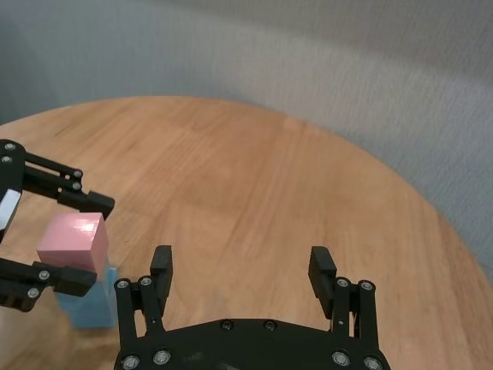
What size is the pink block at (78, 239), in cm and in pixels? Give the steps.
True size ≈ 3.8 cm
Opposite edges: (46, 230), (107, 248)
Apparent size = √((107 − 46)² + (248 − 230)²) = 64 px
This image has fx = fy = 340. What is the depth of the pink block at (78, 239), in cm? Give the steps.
Depth = focal length × true size ÷ apparent size = 340 × 3.8 ÷ 64 = 20.2 cm
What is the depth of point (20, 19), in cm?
82.6
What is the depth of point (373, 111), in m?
0.443
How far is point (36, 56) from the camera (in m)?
0.872
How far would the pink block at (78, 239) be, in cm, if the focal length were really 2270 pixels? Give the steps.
Depth = focal length × true size ÷ apparent size = 2270 × 3.8 ÷ 64 = 134.8 cm
